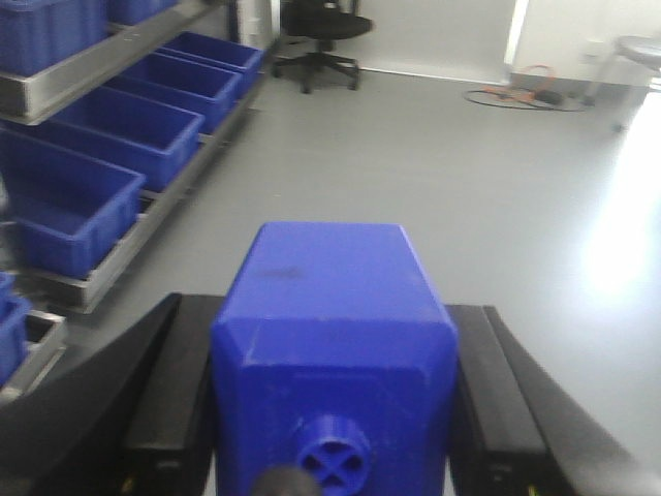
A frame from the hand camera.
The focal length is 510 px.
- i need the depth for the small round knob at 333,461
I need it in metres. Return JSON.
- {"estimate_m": 0.085}
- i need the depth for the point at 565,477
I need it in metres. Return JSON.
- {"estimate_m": 0.067}
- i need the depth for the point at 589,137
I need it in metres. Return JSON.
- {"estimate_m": 2.792}
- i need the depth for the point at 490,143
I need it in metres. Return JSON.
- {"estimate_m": 2.702}
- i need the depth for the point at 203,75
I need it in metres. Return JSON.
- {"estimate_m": 2.357}
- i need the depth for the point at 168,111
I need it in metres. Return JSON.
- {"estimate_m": 1.937}
